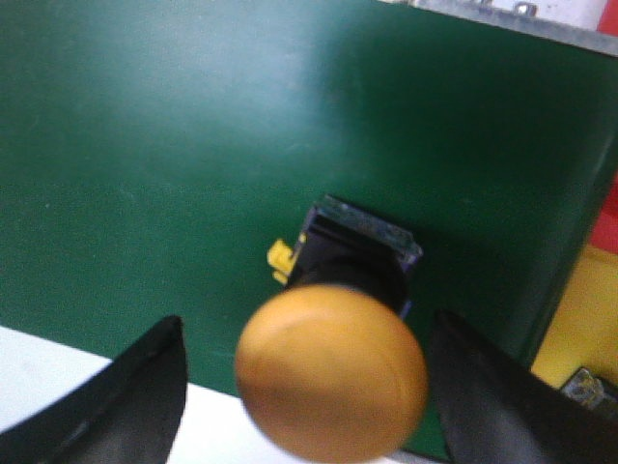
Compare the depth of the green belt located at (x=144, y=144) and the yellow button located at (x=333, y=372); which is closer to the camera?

The yellow button.

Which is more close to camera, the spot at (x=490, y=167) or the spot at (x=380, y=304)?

The spot at (x=380, y=304).

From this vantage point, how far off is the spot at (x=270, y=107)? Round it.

0.15 m.

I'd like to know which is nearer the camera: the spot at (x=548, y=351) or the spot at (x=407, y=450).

The spot at (x=407, y=450).

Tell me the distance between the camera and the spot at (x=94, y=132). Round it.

0.16 m.

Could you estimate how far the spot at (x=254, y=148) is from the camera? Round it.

0.16 m.

